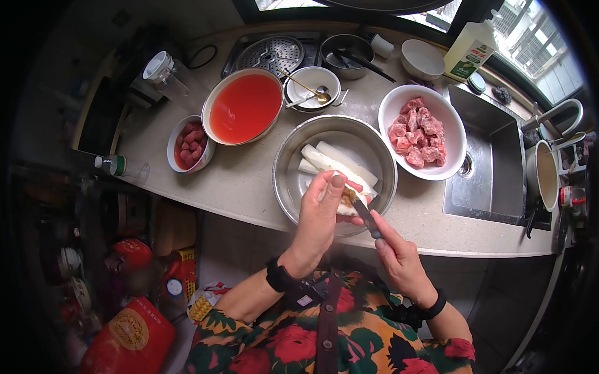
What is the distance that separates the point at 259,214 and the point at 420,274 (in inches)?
13.78

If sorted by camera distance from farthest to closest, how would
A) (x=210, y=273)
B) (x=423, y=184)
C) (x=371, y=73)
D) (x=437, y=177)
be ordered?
(x=210, y=273) > (x=371, y=73) > (x=423, y=184) > (x=437, y=177)

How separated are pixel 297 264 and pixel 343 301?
11.4 cm

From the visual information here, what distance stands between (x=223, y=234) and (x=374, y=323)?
48.83 inches

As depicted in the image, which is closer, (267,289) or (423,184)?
(267,289)

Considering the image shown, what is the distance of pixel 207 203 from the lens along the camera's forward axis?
1.533ft

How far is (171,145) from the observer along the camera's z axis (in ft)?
1.432

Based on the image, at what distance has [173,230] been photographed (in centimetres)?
97.2

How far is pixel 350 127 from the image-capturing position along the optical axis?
366mm

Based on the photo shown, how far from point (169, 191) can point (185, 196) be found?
7.6 centimetres

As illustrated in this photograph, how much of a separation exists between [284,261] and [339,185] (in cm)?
12.5

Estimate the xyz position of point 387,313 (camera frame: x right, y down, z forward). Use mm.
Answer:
(146, 213, 252)

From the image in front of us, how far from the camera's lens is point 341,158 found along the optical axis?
391mm

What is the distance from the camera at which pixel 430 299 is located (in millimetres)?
203

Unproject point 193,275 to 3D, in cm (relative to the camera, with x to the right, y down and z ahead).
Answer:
(-81.5, 68.3, 122.2)

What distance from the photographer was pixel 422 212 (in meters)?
0.378

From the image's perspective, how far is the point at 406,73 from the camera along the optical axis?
405 millimetres

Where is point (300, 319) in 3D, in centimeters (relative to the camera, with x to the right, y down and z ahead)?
(0.0, 17.8, 21.7)

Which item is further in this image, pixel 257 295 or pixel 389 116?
pixel 389 116

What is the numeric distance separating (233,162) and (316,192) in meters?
0.282

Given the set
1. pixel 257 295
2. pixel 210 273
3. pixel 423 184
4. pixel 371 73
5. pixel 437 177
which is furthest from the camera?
pixel 210 273

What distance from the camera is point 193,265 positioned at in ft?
4.010
